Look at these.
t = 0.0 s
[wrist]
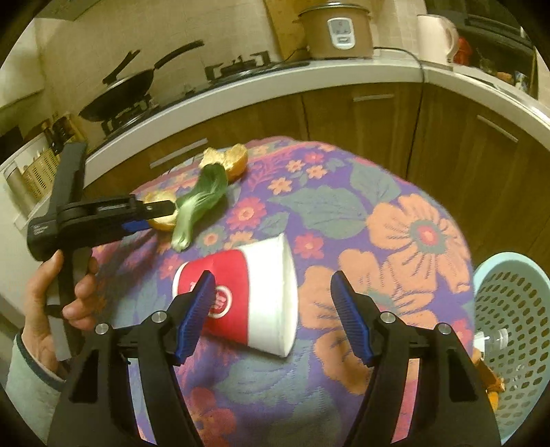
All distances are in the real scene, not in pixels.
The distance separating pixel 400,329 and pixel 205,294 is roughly 9 centimeters.
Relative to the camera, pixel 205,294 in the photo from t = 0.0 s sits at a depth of 10 centimeters.
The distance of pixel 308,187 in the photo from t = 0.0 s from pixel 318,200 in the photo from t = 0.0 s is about 3 centimeters.
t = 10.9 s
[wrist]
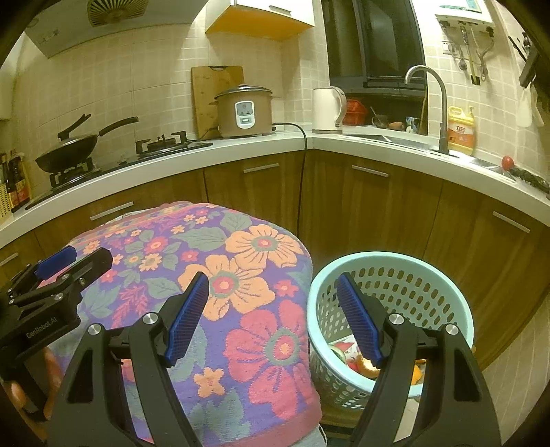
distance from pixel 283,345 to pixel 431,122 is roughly 119 centimeters
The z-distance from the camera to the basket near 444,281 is 27 centimeters.
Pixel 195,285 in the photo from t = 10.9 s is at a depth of 10 centimeters.
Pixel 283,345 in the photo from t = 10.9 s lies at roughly 16 centimeters from the camera.
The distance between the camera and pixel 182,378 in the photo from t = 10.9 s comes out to 13 centimeters.
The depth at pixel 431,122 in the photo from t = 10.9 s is 78 centimeters.
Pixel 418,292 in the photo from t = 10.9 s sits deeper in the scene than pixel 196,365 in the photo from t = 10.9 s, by 17 centimeters.
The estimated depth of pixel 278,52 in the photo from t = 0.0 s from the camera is 74 centimeters.
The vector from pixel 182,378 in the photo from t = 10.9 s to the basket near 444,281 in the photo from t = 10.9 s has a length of 40 centimeters.
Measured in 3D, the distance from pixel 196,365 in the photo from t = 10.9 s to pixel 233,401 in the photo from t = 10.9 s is 5 centimeters.
